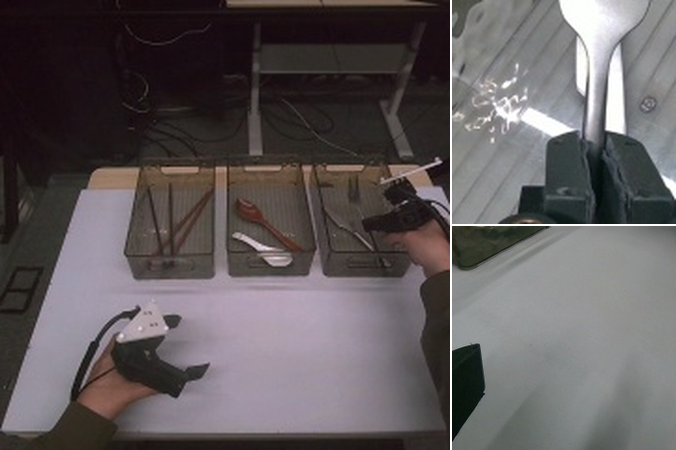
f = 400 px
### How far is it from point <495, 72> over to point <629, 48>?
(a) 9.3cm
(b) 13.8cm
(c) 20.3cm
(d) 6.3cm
d

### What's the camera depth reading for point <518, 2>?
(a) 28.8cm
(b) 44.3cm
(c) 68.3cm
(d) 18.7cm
d

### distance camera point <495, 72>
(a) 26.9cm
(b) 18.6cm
b

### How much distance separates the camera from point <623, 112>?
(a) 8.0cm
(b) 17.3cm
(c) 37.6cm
b

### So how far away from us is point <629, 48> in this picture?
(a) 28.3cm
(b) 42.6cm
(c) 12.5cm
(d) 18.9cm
d

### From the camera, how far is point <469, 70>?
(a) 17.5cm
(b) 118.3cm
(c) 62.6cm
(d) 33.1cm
a

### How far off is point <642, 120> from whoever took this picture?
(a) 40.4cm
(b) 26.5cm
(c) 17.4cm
c

